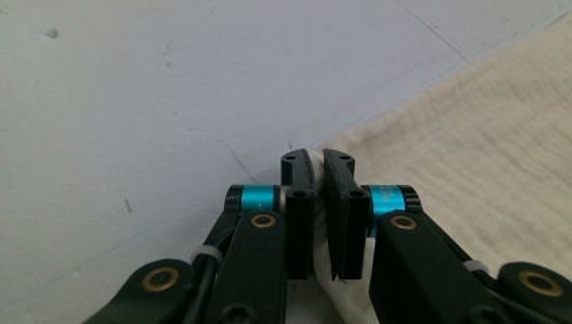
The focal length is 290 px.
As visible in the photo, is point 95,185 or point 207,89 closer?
point 95,185

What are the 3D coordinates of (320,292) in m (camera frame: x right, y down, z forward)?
(0.010, 0.037, 0.084)

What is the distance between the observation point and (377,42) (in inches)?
6.61

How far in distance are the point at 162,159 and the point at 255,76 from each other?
0.06m

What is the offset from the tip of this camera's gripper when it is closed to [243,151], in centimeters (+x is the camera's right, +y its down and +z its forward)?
(-2.7, -1.2, 0.9)

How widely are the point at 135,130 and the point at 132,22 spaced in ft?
0.23

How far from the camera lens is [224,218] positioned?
7.9cm

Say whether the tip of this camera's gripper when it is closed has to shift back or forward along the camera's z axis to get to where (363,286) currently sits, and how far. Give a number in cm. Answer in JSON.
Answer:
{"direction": "back", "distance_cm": 3.0}

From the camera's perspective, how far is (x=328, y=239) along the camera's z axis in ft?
0.29

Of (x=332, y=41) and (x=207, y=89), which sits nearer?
(x=207, y=89)

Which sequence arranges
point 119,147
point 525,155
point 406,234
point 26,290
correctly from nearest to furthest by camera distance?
point 406,234
point 26,290
point 119,147
point 525,155

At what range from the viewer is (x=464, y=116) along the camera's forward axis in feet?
0.48

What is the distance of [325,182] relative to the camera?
0.10 m

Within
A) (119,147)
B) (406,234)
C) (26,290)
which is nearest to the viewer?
(406,234)

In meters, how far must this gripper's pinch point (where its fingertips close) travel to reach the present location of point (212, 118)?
0.05

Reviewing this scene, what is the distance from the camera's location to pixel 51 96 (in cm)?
12.5

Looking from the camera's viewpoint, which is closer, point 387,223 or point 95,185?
point 387,223

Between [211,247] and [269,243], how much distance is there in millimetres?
15

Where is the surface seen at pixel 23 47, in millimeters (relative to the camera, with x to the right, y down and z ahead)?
(-123, -53, 136)

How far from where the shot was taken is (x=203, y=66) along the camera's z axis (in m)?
0.14

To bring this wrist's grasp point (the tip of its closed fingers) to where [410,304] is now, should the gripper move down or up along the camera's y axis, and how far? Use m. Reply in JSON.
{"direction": "down", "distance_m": 0.020}

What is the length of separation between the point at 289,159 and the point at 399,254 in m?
0.04

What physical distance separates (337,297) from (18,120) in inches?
5.46

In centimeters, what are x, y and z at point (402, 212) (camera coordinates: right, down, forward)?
(3.0, 1.3, 7.4)

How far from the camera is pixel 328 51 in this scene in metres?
0.16

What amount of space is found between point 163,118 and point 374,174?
0.296 feet

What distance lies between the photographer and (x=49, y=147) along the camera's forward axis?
0.11 m
